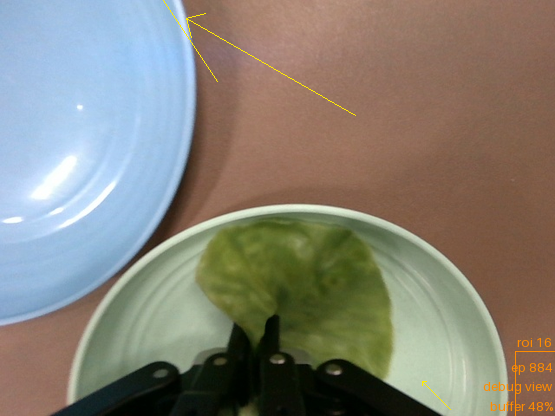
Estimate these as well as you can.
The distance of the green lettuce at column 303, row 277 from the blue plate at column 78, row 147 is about 117mm.
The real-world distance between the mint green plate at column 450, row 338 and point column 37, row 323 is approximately 204mm.
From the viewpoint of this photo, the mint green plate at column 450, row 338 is 156mm away.
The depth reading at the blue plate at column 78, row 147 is 150mm.
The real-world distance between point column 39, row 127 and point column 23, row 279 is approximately 69mm.
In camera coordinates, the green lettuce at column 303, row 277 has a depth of 152mm.
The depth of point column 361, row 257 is 151mm.
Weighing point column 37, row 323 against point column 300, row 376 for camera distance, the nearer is point column 300, row 376.
